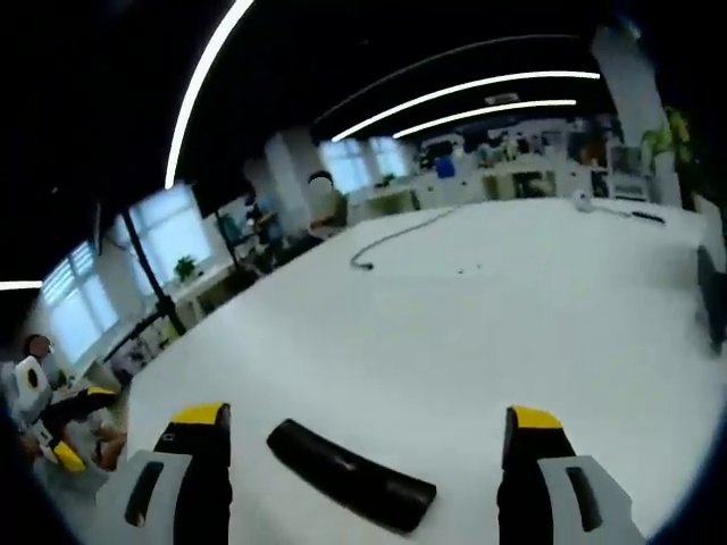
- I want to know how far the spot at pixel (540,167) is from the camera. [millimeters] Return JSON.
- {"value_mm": 1618}
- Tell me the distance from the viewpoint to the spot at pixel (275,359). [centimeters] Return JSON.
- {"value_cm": 32.3}
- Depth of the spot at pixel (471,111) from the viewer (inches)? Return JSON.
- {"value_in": 132.1}
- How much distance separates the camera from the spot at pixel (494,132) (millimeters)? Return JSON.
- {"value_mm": 3306}
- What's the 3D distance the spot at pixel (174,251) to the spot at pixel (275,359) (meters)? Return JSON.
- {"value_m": 3.556}
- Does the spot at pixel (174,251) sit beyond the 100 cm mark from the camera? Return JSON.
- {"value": true}
